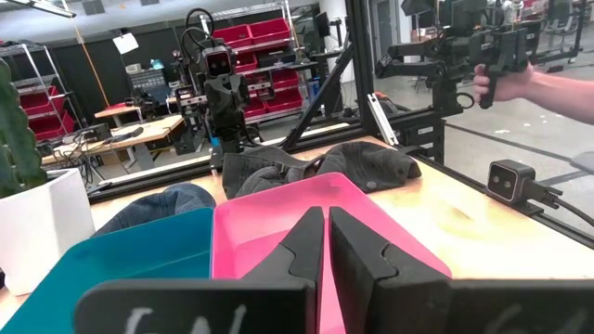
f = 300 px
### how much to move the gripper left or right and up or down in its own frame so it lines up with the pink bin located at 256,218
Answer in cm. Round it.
Left: 7 cm; down: 16 cm.

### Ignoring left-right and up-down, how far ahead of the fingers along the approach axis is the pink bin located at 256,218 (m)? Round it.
0.30 m.

